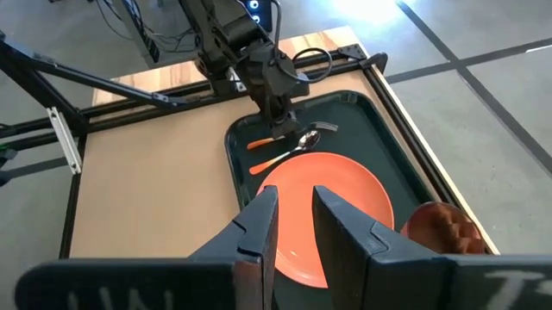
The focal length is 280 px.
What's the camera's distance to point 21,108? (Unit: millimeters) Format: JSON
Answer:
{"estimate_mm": 2091}
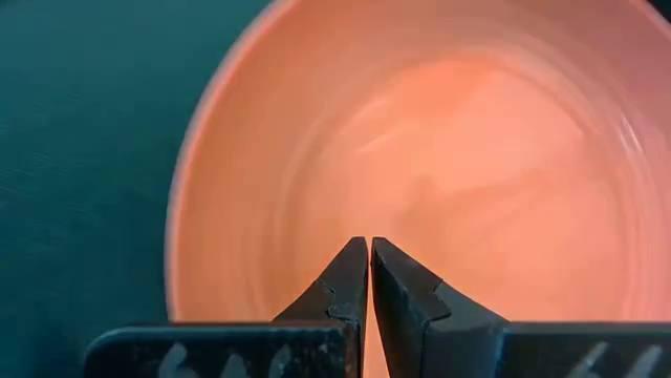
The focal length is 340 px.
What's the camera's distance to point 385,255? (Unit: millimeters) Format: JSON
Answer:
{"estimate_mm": 89}
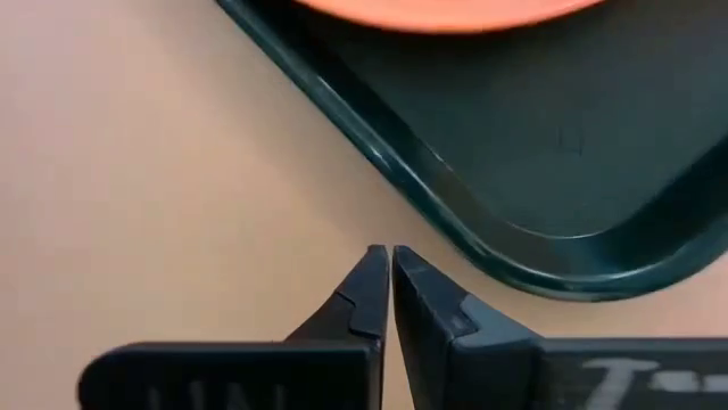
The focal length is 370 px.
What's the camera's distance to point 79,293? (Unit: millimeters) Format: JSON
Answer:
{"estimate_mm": 200}
